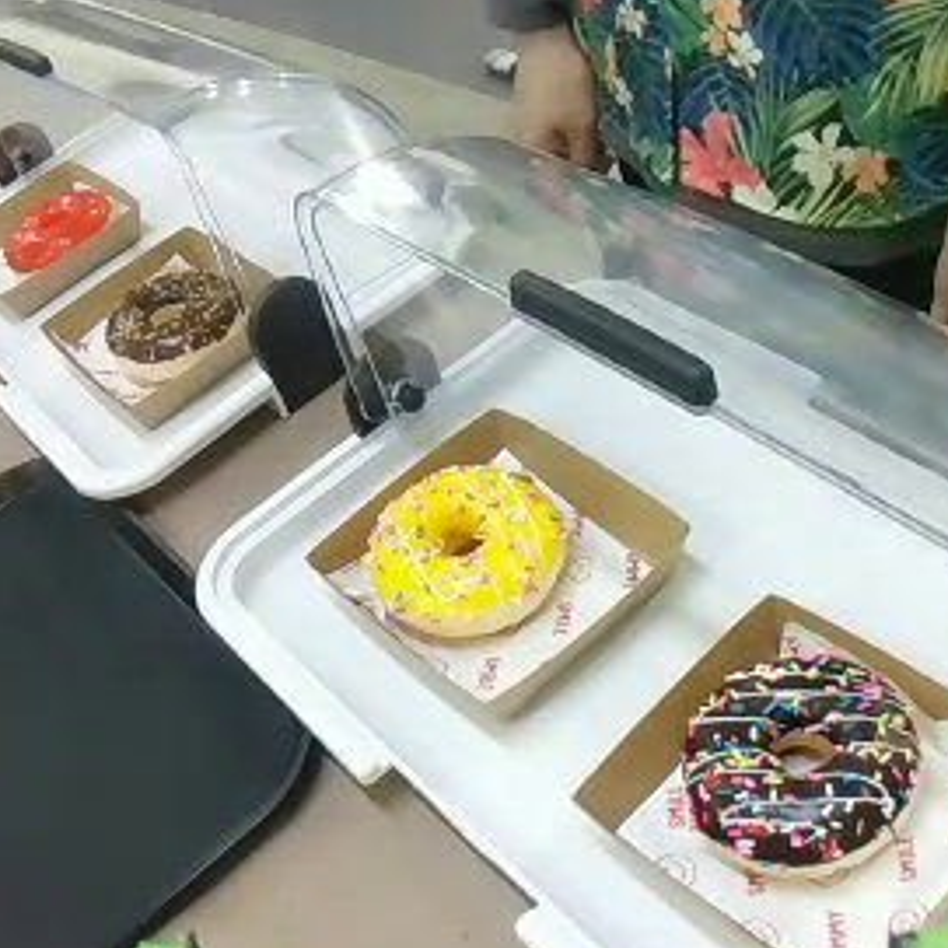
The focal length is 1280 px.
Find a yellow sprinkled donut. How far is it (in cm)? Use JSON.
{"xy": [470, 550], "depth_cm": 58.0}
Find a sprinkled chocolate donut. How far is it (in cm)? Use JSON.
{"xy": [802, 743], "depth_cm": 47.0}
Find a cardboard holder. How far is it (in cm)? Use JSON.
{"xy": [585, 480], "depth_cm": 58.3}
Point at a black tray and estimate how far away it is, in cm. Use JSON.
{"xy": [19, 750], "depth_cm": 62.5}
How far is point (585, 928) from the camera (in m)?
0.472
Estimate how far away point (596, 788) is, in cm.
48.8
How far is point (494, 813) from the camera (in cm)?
51.4
